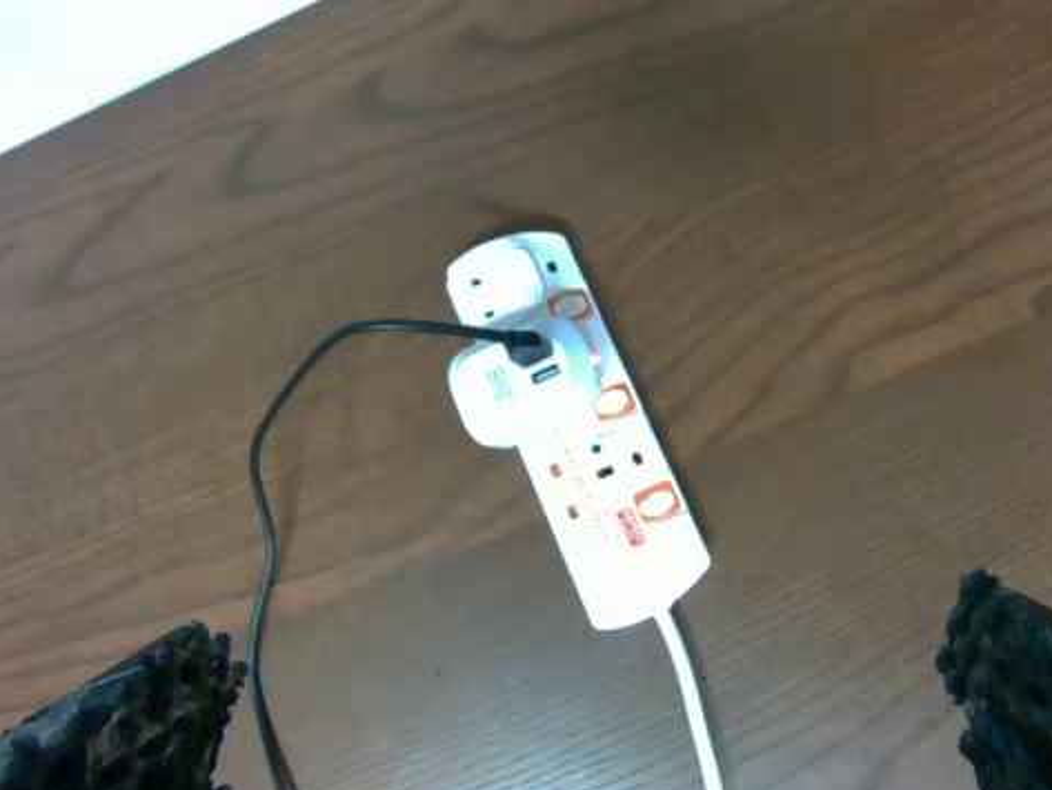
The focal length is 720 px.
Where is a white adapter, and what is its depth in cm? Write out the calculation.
Location: (548, 401)
Endpoints: (477, 248), (648, 618)
Size in pixels = sqrt((648 - 477)^2 + (618 - 248)^2) = 408 px
Actual size ≈ 20.5 cm
Depth = focal length * actual size / size in pixels = 720 * 20.5 / 408 = 36.2 cm
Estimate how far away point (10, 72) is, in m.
0.420
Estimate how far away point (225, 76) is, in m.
0.454
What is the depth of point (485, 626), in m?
0.380
